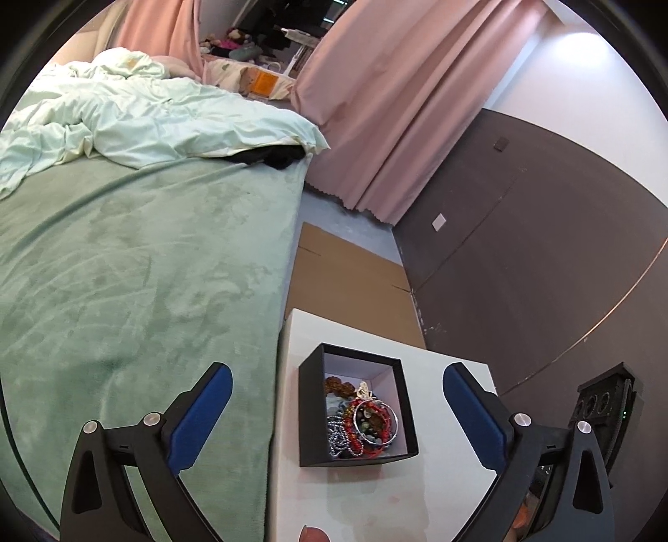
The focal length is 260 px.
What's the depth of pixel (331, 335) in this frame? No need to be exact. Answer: 33 centimeters.
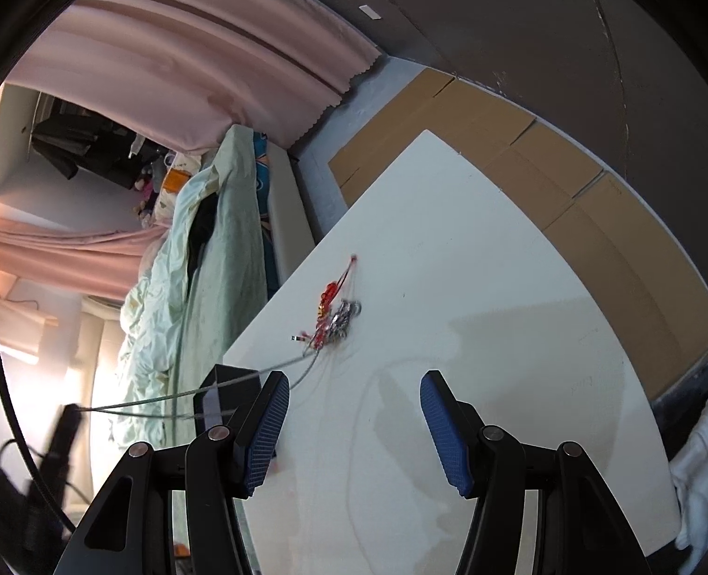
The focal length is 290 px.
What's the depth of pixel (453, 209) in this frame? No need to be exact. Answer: 19 centimeters.
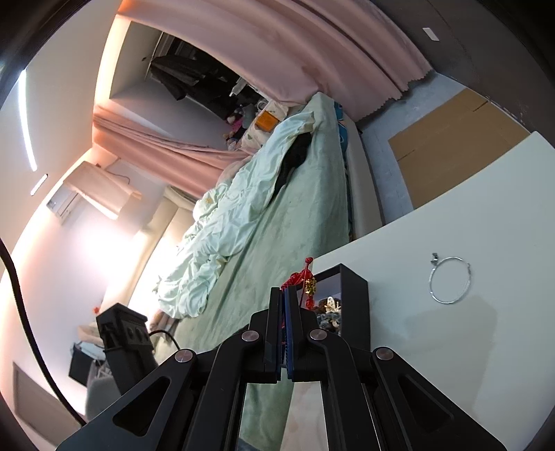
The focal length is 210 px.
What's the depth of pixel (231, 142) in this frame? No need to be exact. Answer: 204 centimeters.
